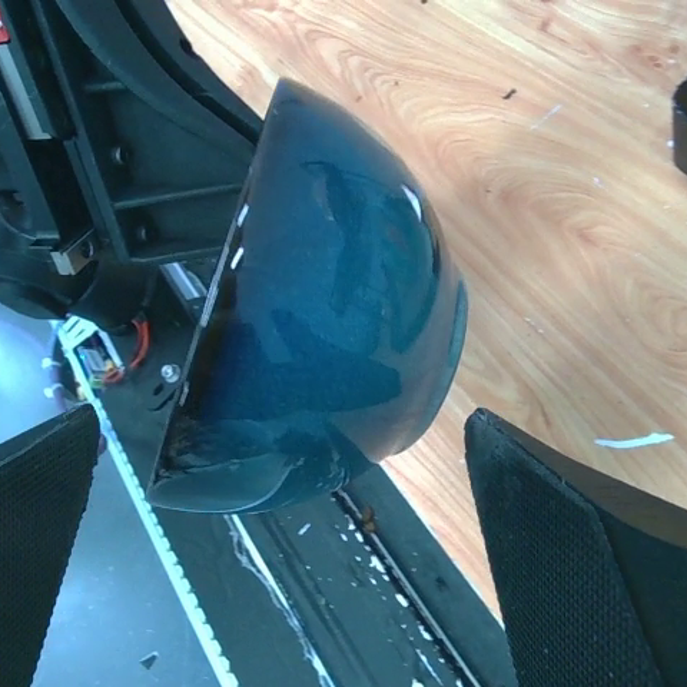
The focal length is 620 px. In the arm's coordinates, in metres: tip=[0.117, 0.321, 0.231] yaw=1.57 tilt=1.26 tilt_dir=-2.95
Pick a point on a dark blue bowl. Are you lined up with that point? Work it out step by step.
Dark blue bowl: at (325, 351)
Spot straight below the gripper: (496, 497)
Gap right in the image: about 0.020 m (measured parallel to the ground, though from here the point appears left of the landing spot)
Gap up in the image: about 0.010 m
Image right, in the arm's axes = (cos(yaw), sin(yaw)) = (cos(1.57), sin(1.57)) = (0.001, 1.000)
Image up, in the arm's axes = (-sin(yaw), cos(yaw)) = (-1.000, 0.001)
Move = gap right * image right + gap up * image up = 0.020 * (0.001, 1.000) + 0.010 * (-1.000, 0.001) = (-0.010, 0.020) m
New position = tip + move = (0.117, 0.321) + (-0.010, 0.020) = (0.107, 0.341) m
Length of the move = sqrt((-0.010)^2 + 0.020^2) = 0.022 m
Lined up (within 0.02 m)? 0.022 >= 0.02, so no
